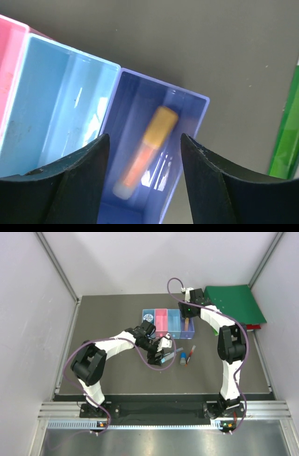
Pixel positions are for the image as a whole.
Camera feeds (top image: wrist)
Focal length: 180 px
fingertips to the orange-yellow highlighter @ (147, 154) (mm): 65
